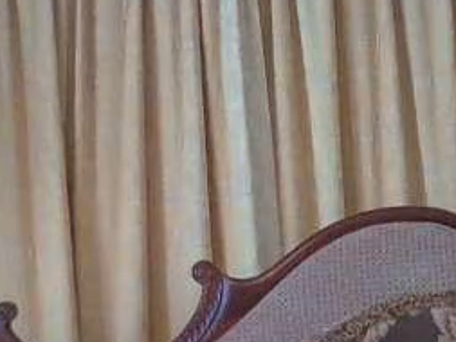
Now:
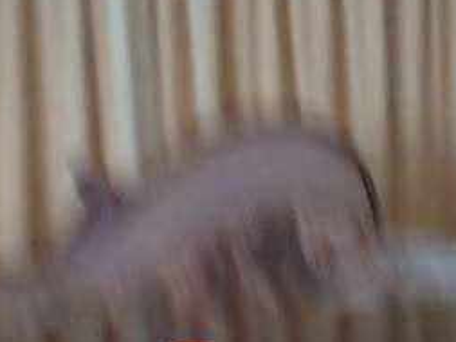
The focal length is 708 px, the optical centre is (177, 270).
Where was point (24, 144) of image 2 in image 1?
[143, 234]
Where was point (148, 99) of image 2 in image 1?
[267, 188]
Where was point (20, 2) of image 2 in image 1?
[142, 97]
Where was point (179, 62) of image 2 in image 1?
[298, 149]
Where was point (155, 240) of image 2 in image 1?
[278, 335]
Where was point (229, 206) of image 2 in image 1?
[356, 299]
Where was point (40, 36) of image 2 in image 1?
[160, 129]
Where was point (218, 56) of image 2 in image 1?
[339, 143]
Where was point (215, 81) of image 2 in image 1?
[336, 168]
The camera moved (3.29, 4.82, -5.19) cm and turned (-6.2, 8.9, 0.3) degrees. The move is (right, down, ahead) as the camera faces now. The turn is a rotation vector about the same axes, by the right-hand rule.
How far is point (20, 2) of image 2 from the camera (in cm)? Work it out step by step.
Same point in image 1: (142, 97)
Lens distortion: small
Without the rotation = (142, 97) rotated by (6.2, -8.9, -0.3) degrees = (26, 9)
Shift in y = 9 - 2 = 7 px, too small to triangulate
Depth by eye ~ 235.2 cm
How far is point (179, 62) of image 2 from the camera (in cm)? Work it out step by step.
Same point in image 1: (298, 149)
Lens distortion: small
Without the rotation = (298, 149) rotated by (6.2, -8.9, -0.3) degrees = (188, 70)
Shift in x = 188 - 179 = 9 px, too small to triangulate
Depth by eye ~ 242.9 cm
